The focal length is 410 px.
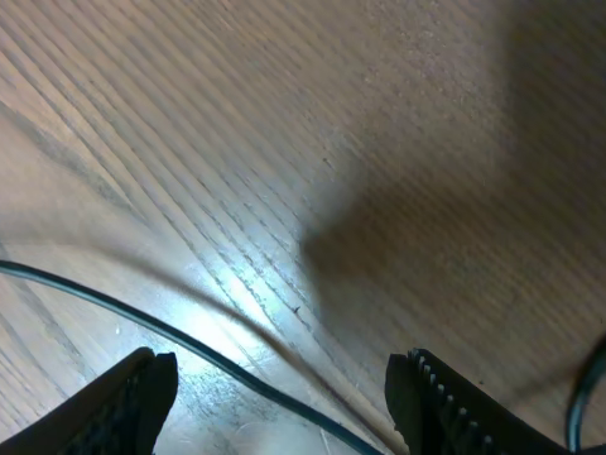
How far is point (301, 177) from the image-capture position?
159 millimetres

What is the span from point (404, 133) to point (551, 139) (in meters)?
0.050

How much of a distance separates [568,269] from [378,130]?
0.272 ft

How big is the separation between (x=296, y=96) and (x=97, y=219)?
0.322ft

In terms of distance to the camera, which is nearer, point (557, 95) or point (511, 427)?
point (511, 427)

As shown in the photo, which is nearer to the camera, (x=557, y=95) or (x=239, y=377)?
(x=557, y=95)

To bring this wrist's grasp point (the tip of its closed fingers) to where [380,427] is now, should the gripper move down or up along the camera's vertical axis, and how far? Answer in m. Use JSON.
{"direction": "down", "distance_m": 0.043}

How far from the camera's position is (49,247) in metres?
0.175

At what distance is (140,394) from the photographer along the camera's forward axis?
0.087 metres

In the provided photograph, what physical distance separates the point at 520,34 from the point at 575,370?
0.120m

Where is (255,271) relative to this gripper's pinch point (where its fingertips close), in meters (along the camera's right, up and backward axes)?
(-0.013, 0.017, -0.068)

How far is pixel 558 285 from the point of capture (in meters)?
0.148

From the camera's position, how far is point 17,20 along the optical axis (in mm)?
172

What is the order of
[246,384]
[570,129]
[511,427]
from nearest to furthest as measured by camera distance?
[511,427], [570,129], [246,384]

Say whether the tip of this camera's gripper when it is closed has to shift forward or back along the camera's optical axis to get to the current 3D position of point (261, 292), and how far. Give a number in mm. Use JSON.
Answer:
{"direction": "forward", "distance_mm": 68}

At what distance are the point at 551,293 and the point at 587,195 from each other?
3.6 centimetres

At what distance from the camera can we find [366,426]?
0.160 meters

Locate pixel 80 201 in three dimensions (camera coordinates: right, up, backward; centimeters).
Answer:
(-9.7, 1.1, -17.2)

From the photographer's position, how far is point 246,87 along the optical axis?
0.524 ft

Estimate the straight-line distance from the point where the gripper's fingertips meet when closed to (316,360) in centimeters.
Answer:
6.9

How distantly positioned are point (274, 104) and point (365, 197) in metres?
0.050

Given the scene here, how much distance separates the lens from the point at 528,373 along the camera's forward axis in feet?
0.495

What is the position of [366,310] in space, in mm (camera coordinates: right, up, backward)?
(24, -31, -158)

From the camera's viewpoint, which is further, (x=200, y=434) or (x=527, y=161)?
(x=200, y=434)

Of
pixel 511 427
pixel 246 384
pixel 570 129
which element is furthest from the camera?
pixel 246 384

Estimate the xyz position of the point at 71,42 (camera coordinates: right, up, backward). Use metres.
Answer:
(-0.099, 0.079, -0.169)

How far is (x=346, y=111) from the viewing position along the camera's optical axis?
15.5 centimetres
